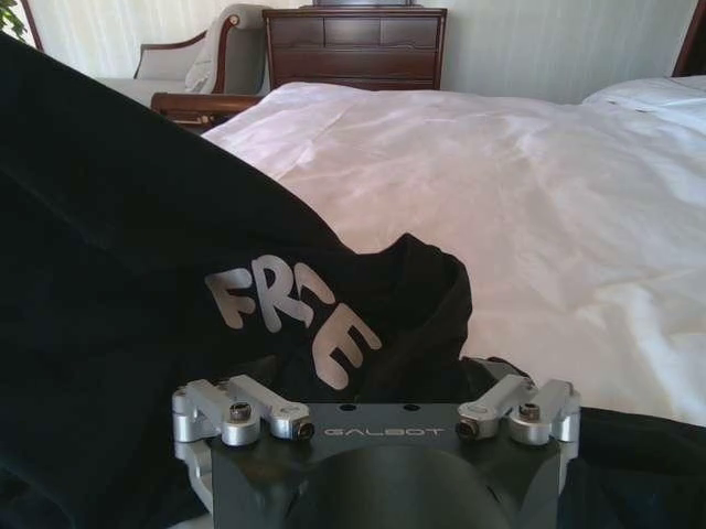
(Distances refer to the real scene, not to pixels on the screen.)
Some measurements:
I'd like to know the distance between the spot at 685,385 and the spot at 467,252.
220 mm
Which has the larger distance to the camera, the spot at 609,497 or the spot at 467,252?
the spot at 467,252
How far does the spot at 391,114 lie from the point of view of this shot?
1021 mm
What's the depth to the spot at 523,120?
989 mm
